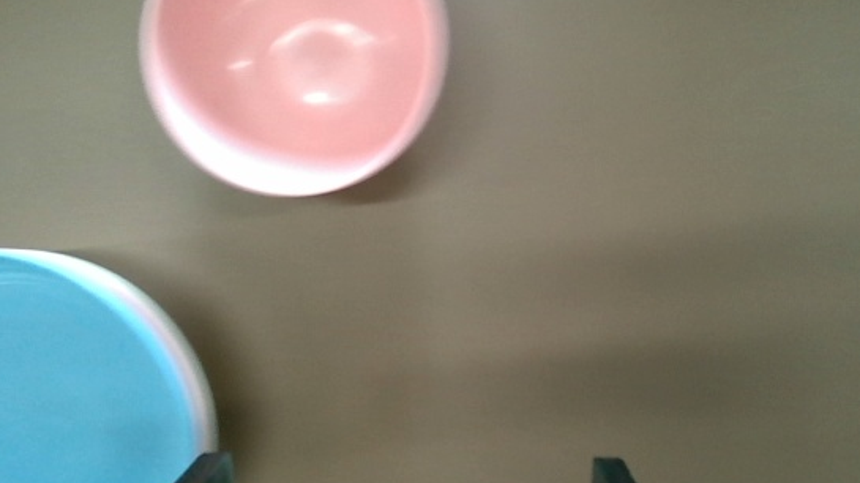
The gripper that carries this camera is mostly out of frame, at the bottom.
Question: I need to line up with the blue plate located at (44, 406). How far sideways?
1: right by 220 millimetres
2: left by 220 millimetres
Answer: 2: left by 220 millimetres

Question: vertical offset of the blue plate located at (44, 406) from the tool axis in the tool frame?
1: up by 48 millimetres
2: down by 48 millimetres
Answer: 2: down by 48 millimetres

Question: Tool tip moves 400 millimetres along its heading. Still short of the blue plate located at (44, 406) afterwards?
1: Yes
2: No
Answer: 2: No

